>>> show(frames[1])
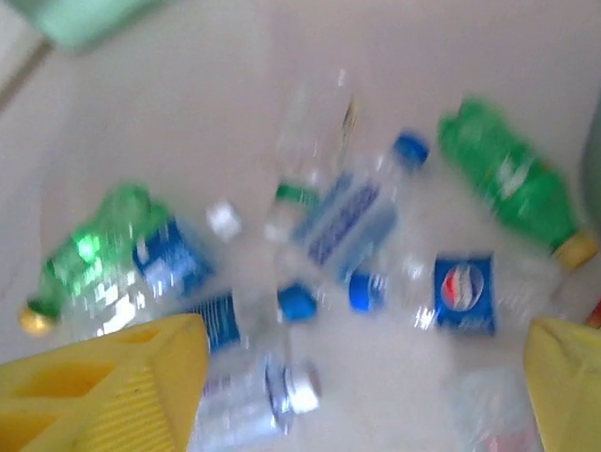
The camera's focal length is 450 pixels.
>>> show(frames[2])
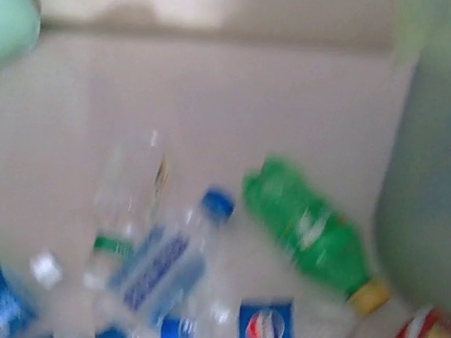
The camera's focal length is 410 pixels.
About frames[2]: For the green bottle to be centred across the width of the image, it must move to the left.
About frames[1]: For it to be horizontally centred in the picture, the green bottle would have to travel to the left.
